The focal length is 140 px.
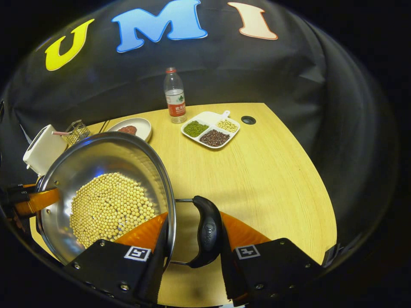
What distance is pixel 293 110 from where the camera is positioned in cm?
55.3

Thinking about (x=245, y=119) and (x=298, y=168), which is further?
(x=245, y=119)

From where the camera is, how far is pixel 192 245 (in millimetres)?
200

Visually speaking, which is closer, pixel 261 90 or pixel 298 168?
pixel 298 168

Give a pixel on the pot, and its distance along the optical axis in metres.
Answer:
(99,158), 0.180 metres

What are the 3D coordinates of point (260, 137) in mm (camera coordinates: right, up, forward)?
(169, 56, 399)

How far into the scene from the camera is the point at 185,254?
0.607 feet

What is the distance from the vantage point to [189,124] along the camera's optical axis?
17.51 inches

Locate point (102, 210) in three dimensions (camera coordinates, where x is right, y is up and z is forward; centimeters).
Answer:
(-15.6, -9.9, 14.9)

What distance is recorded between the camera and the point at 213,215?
0.10m

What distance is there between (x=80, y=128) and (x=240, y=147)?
70.4 cm

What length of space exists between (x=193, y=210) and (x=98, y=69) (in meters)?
0.66

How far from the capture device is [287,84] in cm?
46.8

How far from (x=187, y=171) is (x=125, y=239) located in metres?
0.27

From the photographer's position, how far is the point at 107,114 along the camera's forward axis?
0.51 metres

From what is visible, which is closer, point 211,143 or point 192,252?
point 192,252

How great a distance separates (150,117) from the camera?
0.53 m

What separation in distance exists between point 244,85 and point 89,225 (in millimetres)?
682
